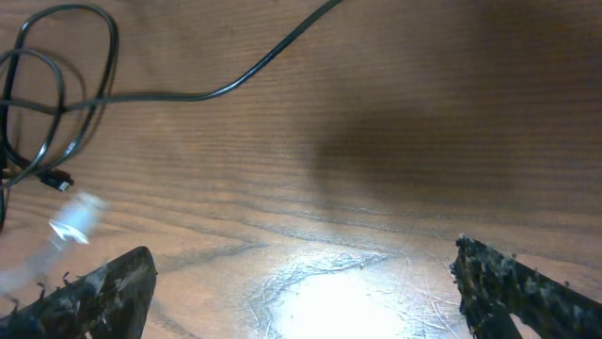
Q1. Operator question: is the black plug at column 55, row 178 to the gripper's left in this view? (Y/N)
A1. Y

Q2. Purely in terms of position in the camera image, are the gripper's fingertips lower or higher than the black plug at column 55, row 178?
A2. lower

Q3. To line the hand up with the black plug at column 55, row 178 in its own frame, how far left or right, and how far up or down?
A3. 20.2 cm left; 4.0 cm down

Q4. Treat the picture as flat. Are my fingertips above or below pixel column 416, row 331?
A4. above

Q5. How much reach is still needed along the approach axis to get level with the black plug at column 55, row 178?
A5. 15.1 cm

